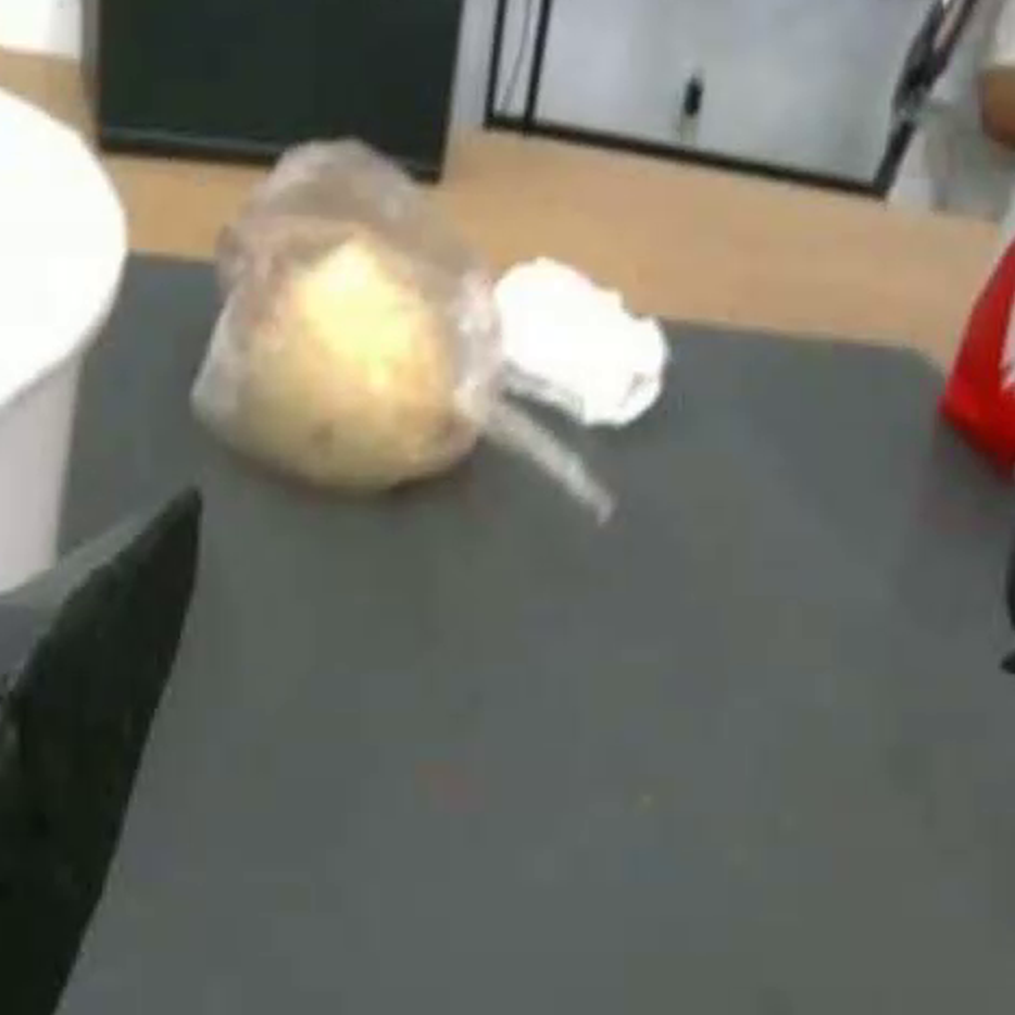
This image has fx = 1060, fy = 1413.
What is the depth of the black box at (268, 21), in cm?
57.4
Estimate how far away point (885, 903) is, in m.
0.277
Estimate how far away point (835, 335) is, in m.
0.600
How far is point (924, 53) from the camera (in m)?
2.447
